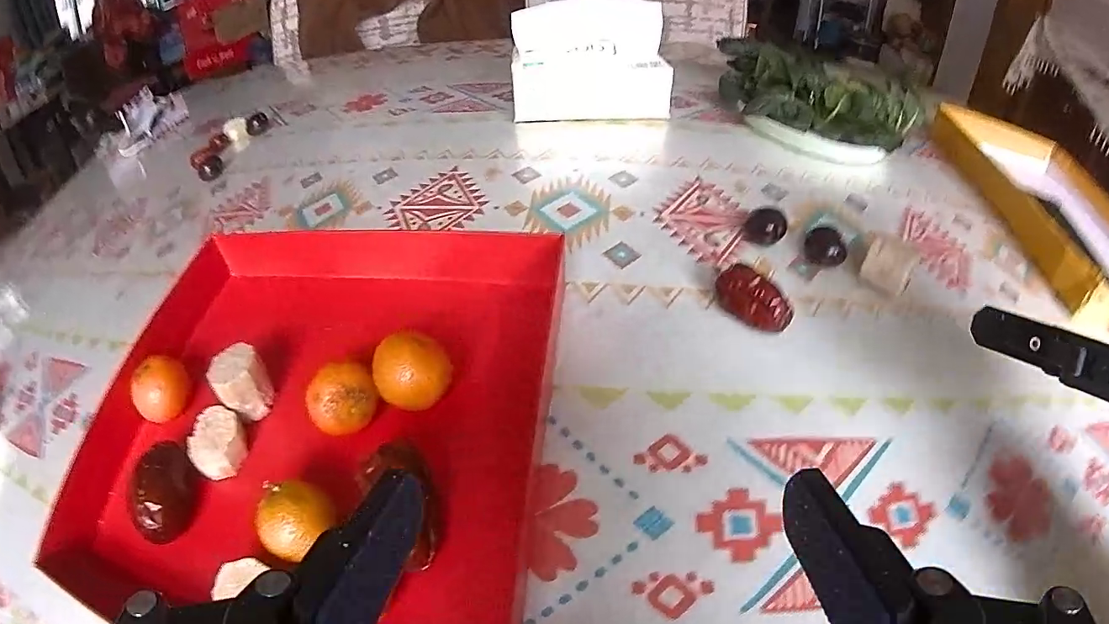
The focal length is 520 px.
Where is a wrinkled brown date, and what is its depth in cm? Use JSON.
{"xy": [753, 298], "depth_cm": 25.8}
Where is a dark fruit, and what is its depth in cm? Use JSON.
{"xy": [767, 226], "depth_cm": 30.4}
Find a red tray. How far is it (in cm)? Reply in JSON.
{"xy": [309, 298], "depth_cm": 26.9}
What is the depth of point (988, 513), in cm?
19.2
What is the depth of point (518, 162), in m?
0.380
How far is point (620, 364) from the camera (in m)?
0.250
